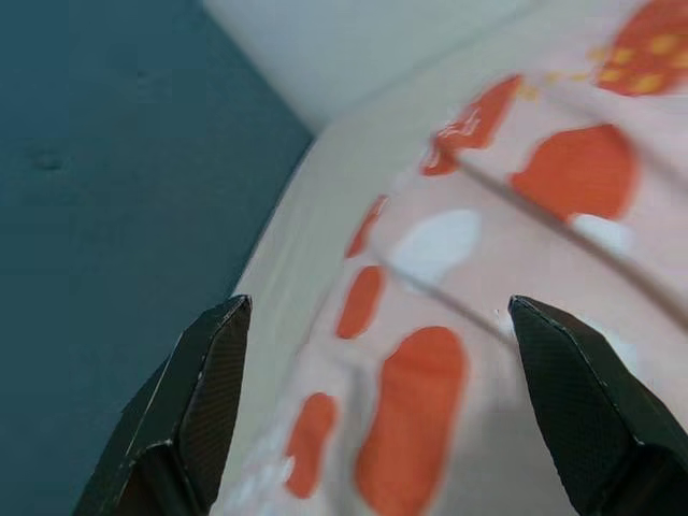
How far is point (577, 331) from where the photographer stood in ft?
0.281

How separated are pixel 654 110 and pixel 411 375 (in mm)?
131

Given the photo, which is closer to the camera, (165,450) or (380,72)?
(165,450)

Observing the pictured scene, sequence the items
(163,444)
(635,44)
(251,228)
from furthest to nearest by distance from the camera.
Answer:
(251,228)
(635,44)
(163,444)

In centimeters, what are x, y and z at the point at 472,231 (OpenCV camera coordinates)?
(5.7, -0.9, 18.9)

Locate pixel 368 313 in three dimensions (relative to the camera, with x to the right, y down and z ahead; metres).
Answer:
(0.013, 0.032, 0.218)

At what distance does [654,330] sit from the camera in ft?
0.374

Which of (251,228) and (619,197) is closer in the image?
(619,197)

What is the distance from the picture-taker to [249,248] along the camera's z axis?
31.82 inches

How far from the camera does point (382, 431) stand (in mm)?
170

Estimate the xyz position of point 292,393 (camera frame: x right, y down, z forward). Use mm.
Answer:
(-28, 78, 233)

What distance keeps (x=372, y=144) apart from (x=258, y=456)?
2.058 feet

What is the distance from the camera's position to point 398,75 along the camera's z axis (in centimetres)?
82.5

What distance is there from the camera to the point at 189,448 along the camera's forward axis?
69mm

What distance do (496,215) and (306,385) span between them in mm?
129

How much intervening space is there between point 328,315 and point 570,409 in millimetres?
175

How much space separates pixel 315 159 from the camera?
875 mm

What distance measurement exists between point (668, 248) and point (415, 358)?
3.80 inches

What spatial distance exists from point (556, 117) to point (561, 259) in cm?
7.6

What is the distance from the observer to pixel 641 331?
11.6 cm

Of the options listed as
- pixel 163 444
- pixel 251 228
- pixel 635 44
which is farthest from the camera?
pixel 251 228

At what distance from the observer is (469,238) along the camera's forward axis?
7.40 inches

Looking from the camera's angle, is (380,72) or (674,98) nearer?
(674,98)
